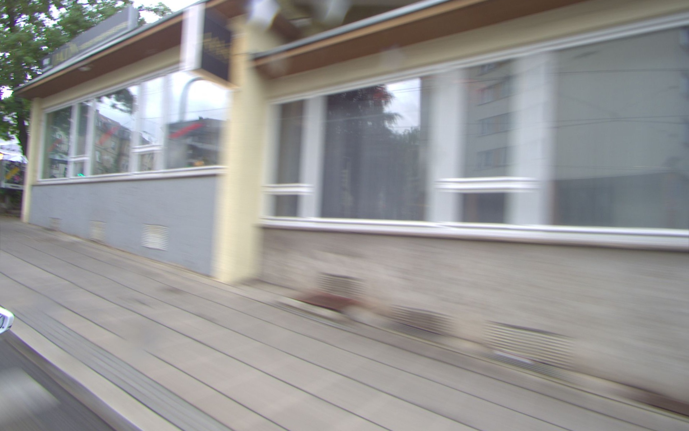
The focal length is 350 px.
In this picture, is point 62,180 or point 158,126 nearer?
point 158,126

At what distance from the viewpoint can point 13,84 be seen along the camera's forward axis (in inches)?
519

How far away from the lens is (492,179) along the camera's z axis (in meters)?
4.94

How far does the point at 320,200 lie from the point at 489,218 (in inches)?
115

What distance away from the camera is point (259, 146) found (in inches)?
260

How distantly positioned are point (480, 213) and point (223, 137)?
5.19 meters

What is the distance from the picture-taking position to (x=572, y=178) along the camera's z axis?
14.7 feet

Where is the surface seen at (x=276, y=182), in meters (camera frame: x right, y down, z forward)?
(-1.39, -0.82, 7.00)

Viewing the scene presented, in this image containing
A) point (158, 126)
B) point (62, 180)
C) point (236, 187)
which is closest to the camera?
point (236, 187)

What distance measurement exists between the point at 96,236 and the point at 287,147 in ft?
18.9

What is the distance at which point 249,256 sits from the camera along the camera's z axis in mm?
6581

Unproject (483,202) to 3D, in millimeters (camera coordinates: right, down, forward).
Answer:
(1946, -303, 4997)

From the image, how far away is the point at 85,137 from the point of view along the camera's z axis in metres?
10.7

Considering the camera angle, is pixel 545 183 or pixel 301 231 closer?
pixel 545 183

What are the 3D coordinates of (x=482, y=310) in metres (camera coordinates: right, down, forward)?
(1.73, 1.04, 4.47)

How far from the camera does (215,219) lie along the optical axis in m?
6.50

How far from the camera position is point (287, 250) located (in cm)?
625

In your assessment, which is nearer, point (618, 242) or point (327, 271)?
point (618, 242)

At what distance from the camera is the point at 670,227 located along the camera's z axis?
3912mm

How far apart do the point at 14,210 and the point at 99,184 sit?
790 cm

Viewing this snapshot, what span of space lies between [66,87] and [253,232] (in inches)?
326

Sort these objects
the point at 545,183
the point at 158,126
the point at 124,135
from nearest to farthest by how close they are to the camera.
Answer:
the point at 545,183 < the point at 158,126 < the point at 124,135

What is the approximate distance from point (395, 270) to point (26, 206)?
12.8 meters
